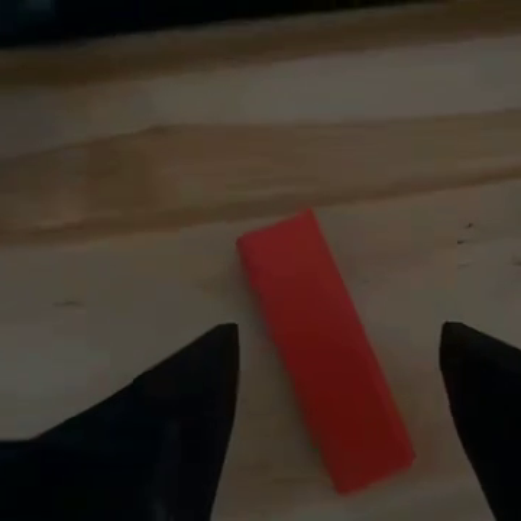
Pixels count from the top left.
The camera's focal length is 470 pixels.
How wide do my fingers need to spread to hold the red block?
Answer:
2.5 cm.
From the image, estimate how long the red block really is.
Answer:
7.9 cm.
